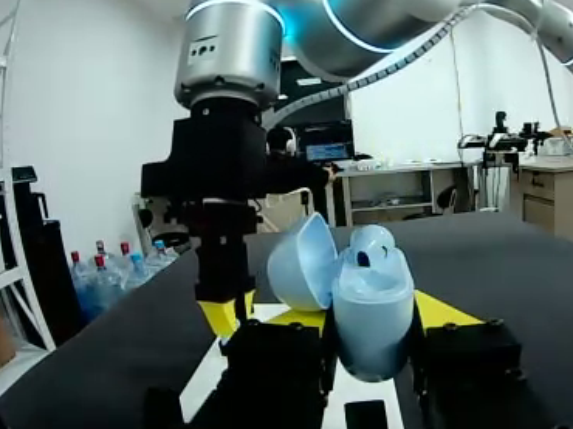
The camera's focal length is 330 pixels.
Seen from the camera, the surface at (497, 68) lies at a depth of 2.2 m.
The distance between the lens and the surface at (569, 116) is 2.0 m.
In the real scene, the surface at (446, 243) and the surface at (113, 256) are separated by 1.9 m, point to point.
